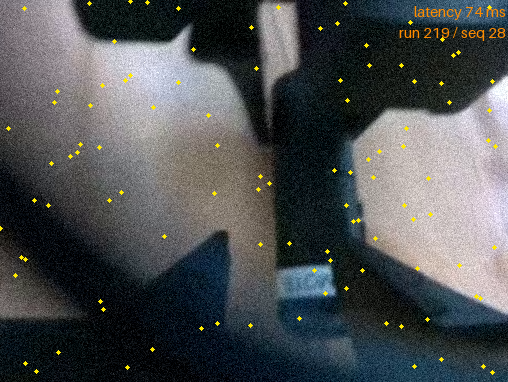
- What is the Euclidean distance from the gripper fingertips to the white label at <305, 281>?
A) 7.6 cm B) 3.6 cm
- B
